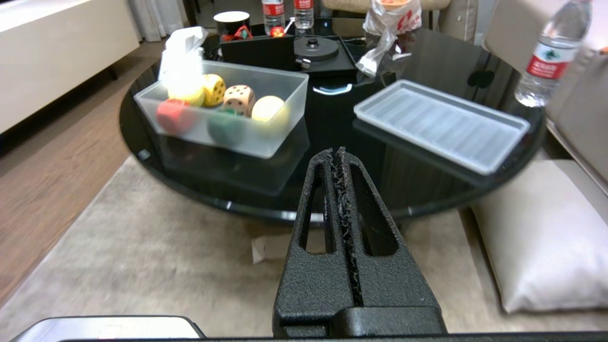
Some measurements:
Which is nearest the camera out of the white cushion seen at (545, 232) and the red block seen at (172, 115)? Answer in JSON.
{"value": "red block"}
